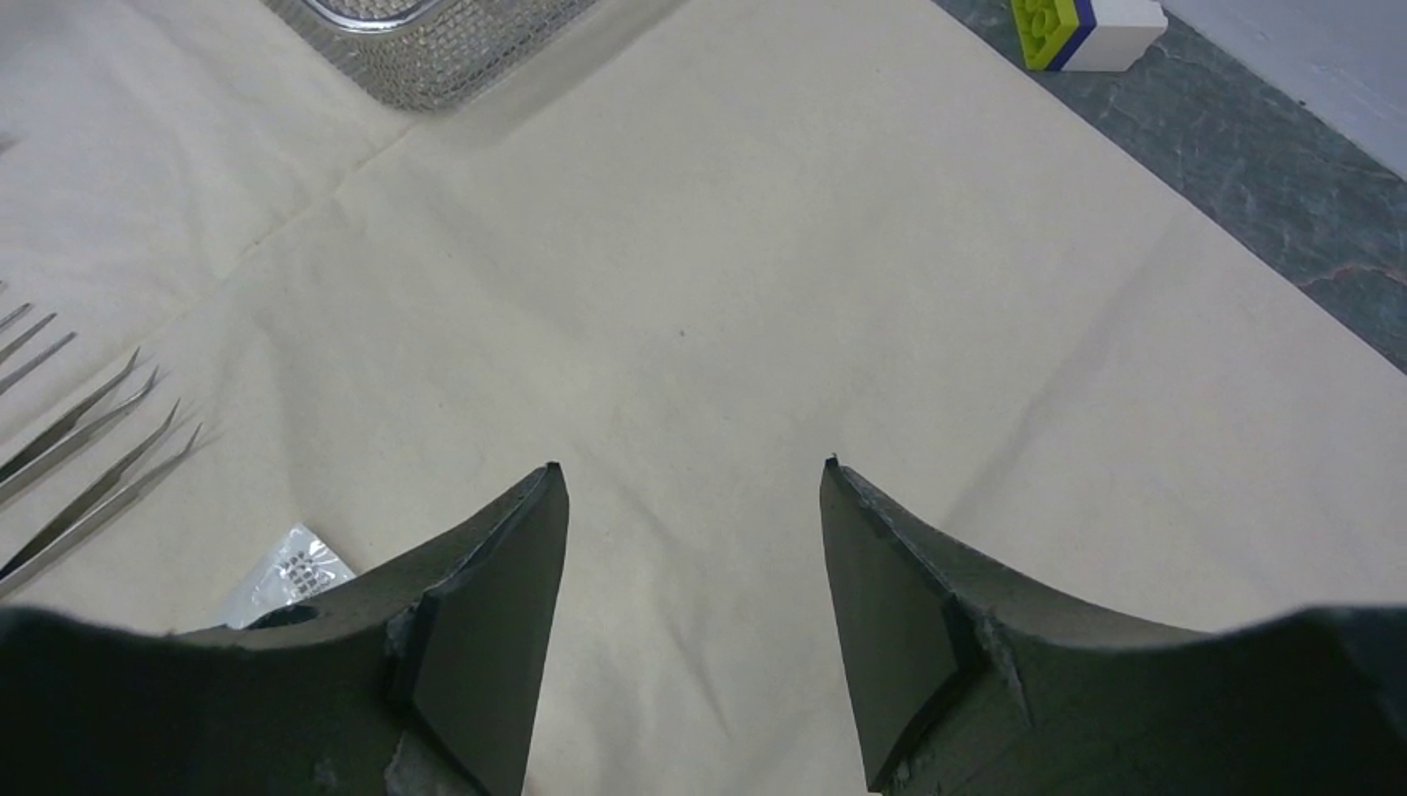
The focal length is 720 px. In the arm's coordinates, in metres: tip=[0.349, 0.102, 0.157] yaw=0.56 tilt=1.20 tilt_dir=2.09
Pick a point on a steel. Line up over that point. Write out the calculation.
Steel: pixel (60, 440)
Where the gripper would land: (652, 553)
Offset right in the image: about -0.229 m
Offset up in the image: about 0.039 m
Image right, in the arm's axes = (cos(yaw), sin(yaw)) = (cos(0.56), sin(0.56)) = (0.847, 0.531)
Image up, in the arm's axes = (-sin(yaw), cos(yaw)) = (-0.531, 0.847)
Move = offset right * image right + offset up * image up = -0.229 * (0.847, 0.531) + 0.039 * (-0.531, 0.847) = (-0.215, -0.089) m
New position = tip + move = (0.349, 0.102) + (-0.215, -0.089) = (0.134, 0.013) m
Length of the move = sqrt((-0.215)^2 + (-0.089)^2) = 0.233 m
Lined up to begin with (within 0.02 m)? 0.233 >= 0.02, so no
